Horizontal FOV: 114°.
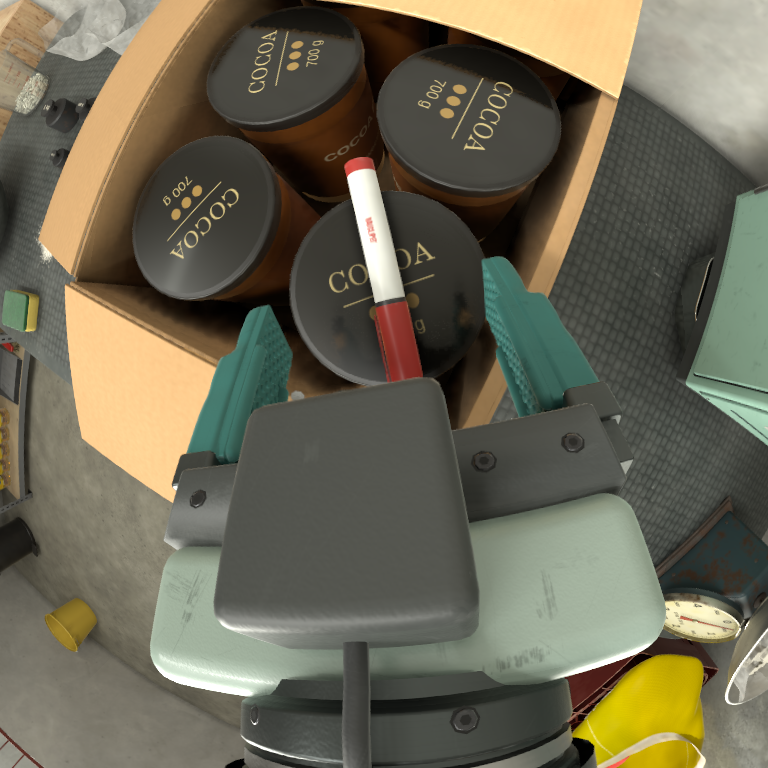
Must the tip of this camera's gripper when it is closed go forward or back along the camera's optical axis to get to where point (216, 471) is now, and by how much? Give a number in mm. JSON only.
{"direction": "back", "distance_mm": 75}

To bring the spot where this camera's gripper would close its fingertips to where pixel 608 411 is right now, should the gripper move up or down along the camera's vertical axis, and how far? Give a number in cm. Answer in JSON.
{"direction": "down", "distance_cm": 3.7}

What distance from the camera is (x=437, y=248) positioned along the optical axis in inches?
8.38

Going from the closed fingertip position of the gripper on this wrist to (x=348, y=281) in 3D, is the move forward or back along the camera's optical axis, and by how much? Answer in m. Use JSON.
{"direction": "forward", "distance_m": 0.066}

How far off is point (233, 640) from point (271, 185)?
0.790 feet

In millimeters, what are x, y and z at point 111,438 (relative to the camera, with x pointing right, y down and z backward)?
(-232, 46, -268)

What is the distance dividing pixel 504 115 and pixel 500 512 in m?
0.240

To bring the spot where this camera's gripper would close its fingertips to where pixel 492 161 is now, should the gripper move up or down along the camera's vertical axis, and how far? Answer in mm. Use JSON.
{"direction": "up", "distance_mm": 104}

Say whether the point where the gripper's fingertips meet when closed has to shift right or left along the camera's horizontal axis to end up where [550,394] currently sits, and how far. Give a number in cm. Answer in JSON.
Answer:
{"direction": "right", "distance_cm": 4.3}

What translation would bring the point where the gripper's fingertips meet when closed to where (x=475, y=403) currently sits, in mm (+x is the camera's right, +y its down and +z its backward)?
(51, 42, -47)

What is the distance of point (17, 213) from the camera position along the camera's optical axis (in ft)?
1.499

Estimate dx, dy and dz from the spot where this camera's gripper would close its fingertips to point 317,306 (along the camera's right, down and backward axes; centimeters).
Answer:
(-3.8, -1.5, -7.0)

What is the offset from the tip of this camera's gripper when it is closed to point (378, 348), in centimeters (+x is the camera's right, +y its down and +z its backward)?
(-0.2, 1.0, -7.0)

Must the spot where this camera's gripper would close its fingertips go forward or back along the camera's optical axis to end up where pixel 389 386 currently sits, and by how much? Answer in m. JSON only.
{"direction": "back", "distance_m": 0.099}

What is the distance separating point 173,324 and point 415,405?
235 mm

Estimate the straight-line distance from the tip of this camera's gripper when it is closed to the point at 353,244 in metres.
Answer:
0.082

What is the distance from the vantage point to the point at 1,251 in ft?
1.551

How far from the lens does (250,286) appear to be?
0.868ft

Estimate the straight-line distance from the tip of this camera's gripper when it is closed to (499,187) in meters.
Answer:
0.122

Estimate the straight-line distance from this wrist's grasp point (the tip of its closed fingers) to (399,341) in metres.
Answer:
0.052
